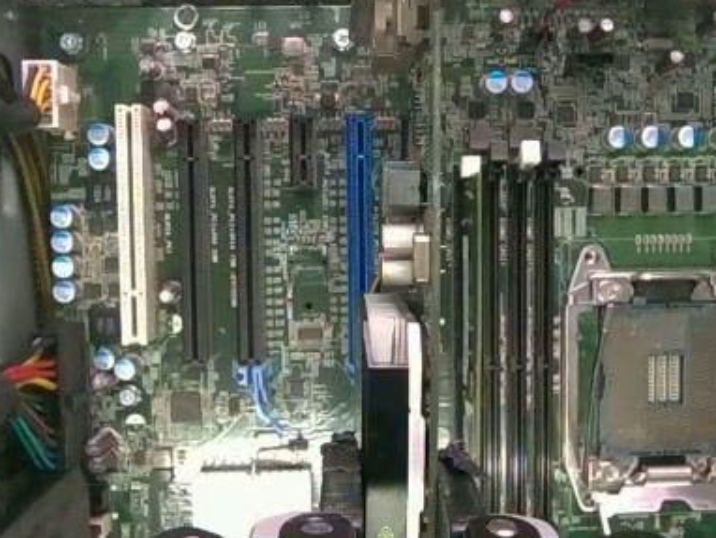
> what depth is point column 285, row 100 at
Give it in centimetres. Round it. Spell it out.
twenty-seven centimetres
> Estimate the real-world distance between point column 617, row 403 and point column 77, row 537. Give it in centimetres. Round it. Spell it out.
twenty centimetres
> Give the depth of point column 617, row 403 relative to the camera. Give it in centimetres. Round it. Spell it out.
twenty-eight centimetres
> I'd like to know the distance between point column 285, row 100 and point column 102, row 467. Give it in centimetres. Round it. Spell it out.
fifteen centimetres
